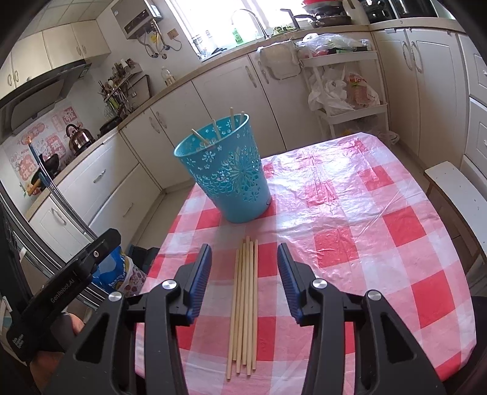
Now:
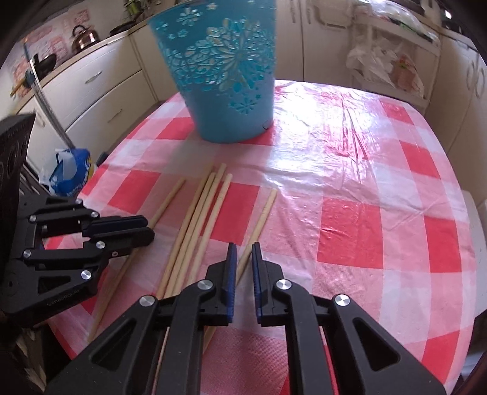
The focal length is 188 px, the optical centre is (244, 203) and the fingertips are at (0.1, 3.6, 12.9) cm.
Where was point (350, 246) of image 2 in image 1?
[335, 254]
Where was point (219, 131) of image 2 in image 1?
[241, 216]
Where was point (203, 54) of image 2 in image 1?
[222, 176]
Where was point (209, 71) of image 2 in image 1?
[228, 184]
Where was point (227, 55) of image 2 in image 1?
[235, 173]
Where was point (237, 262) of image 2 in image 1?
[277, 283]
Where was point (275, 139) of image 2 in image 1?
[276, 210]
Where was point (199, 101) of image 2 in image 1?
[224, 201]
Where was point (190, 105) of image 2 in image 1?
[219, 204]
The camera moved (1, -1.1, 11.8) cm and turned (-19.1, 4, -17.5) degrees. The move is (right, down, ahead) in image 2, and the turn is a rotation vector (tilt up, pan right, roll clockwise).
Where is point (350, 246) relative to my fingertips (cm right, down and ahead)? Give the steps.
Match in image 1: (335, 254)
Lens distortion: noticeable, but triangulation still works here
Corrected for the turn = (335, 254) rotated by (19.1, -4, 17.5) degrees = (306, 211)
Disparity in x = 306 - 350 = -44 px
Pixels from centre = 306 - 244 = 62 px
Depth = (focal length * move right - pixels from centre * move ahead) / disparity = (188 * 1 - 62 * 11.8) / (-44) = (188 - 731.6) / (-44) = -543.6 / (-44) = 12.4 cm
Right of the camera ≈ 8.0 cm
Down from the camera ≈ 3.3 cm
From the fingertips = (right, down, depth) - fingertips = (8.0, 3.3, 12.4) - (0.1, 3.6, 12.9) = (7.9, -0.3, -0.5) cm
Between the fingers? no
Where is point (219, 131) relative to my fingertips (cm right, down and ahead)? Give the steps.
Match in image 1: (241, 216)
Lens distortion: too large to triangulate
Estimated depth ≈ 19.2 cm
Right of the camera ≈ -2.8 cm
Down from the camera ≈ -7.8 cm
From the fingertips = (right, down, depth) - fingertips = (-2.8, -7.8, 19.2) - (0.1, 3.6, 12.9) = (-2.9, -11.4, 6.3) cm
Between the fingers? no
